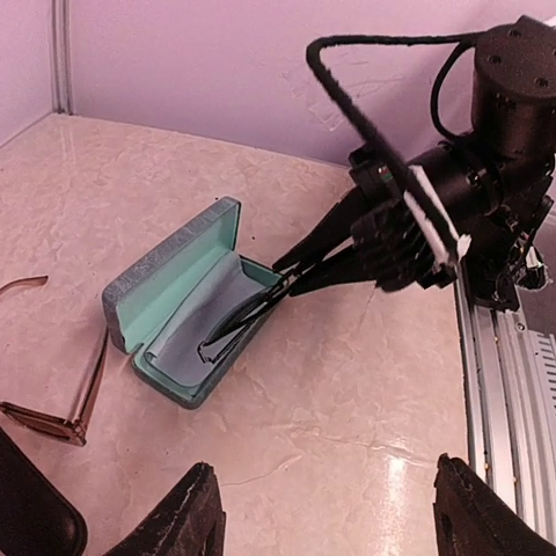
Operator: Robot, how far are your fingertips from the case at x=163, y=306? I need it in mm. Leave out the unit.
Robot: 268
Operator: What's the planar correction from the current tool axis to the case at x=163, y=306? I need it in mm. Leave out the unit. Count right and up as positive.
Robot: -133, -76
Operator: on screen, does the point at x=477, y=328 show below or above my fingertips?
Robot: above
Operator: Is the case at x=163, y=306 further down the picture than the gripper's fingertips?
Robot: no
